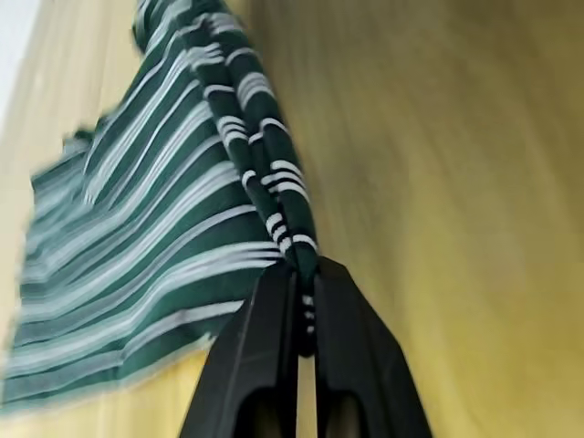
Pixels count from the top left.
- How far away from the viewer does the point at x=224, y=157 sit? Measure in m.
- 0.129m.
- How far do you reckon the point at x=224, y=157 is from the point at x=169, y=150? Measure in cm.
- 5.3cm.
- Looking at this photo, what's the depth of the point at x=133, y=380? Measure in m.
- 0.138m.
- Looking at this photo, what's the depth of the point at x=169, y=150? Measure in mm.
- 160mm.
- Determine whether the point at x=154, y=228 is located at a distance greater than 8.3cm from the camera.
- Yes.
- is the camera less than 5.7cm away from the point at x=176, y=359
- No.
